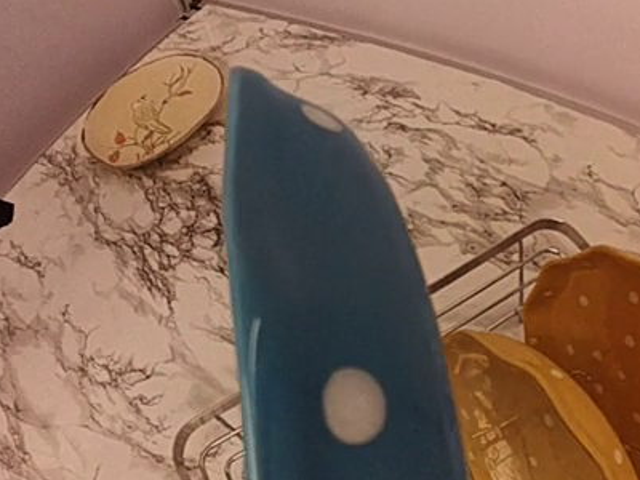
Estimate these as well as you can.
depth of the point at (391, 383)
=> 68 mm
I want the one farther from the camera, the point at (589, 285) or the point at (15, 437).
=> the point at (15, 437)
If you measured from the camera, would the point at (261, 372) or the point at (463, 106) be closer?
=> the point at (261, 372)
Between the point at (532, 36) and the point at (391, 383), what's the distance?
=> 576 mm
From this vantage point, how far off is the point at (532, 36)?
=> 543 mm
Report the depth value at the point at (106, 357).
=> 507 mm
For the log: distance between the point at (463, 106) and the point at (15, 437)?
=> 593 mm
